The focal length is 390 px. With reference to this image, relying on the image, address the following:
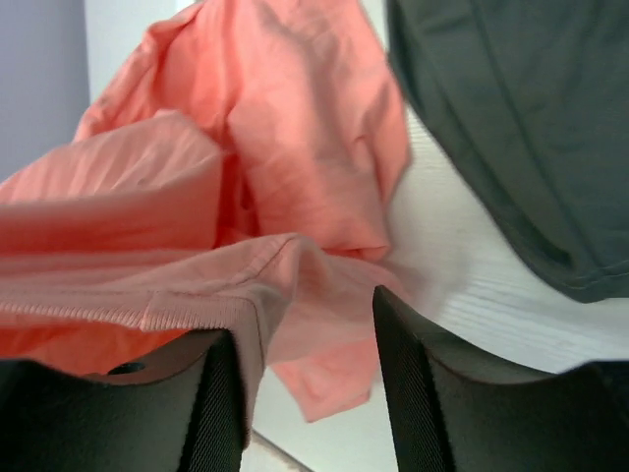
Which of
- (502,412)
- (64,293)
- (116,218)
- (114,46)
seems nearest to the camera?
(502,412)

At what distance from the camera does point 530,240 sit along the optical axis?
0.194m

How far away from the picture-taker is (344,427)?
0.298 metres

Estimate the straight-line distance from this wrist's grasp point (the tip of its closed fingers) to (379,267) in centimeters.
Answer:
9.5

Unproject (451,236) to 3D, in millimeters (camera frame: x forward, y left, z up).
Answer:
(227, -76, 3)

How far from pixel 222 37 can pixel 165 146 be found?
0.124 m

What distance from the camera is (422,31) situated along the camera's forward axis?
0.736ft

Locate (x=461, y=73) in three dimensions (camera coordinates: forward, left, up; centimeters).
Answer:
(21.2, -7.7, 9.3)

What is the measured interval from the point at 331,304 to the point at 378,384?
0.116 meters

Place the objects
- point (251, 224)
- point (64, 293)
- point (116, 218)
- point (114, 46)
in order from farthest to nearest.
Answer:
point (114, 46)
point (251, 224)
point (116, 218)
point (64, 293)

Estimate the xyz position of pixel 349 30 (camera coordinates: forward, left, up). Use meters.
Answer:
(0.258, -0.018, 0.142)

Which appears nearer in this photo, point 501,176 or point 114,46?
point 501,176

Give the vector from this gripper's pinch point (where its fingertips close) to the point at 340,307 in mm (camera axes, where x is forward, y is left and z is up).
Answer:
(43, -10, -14)

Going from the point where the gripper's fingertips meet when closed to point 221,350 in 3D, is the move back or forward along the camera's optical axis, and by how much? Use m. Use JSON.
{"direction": "back", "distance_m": 0.058}

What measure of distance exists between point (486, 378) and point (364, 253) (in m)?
0.186

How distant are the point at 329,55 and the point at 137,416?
257 mm

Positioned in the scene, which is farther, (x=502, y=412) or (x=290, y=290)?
(x=290, y=290)

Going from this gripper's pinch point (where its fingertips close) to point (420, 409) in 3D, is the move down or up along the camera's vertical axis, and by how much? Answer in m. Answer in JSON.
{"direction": "down", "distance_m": 0.019}

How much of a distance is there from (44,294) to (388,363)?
0.367 feet

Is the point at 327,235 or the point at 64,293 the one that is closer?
the point at 64,293

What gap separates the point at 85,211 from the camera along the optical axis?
177 mm

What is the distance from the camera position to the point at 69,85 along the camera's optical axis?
23.34 inches

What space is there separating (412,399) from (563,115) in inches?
6.35

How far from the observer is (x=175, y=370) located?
0.074 m

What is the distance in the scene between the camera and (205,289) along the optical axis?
0.123m

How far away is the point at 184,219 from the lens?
0.218m

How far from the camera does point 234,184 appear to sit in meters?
0.279
